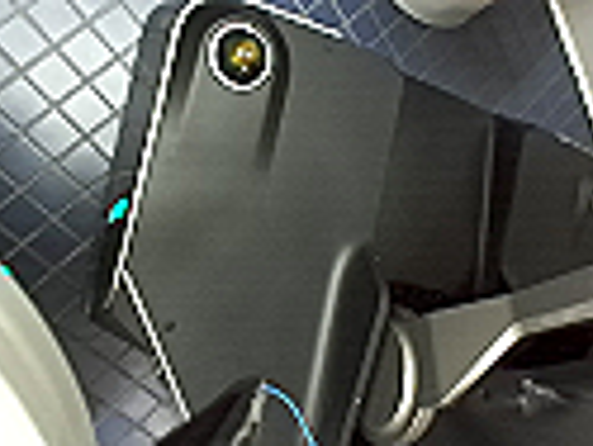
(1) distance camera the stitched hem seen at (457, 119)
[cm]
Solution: No stitched hem visible
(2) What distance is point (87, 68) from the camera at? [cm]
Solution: 57.2
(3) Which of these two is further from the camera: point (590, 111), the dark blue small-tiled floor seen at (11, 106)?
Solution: point (590, 111)
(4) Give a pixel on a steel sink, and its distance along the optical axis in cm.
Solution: Not in view
